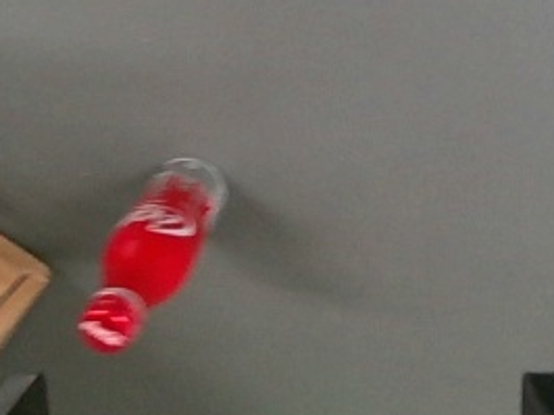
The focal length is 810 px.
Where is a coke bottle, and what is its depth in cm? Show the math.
Pixel: (153, 249)
Opposite edges: (110, 236), (188, 275)
Apparent size = √((188 - 110)² + (275 - 236)²) = 87 px
Real size ≈ 5.2 cm
Depth = focal length × real size / apparent size = 810 × 5.2 / 87 = 48.4 cm
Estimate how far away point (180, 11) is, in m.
0.544
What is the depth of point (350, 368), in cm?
62.4
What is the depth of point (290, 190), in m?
0.580
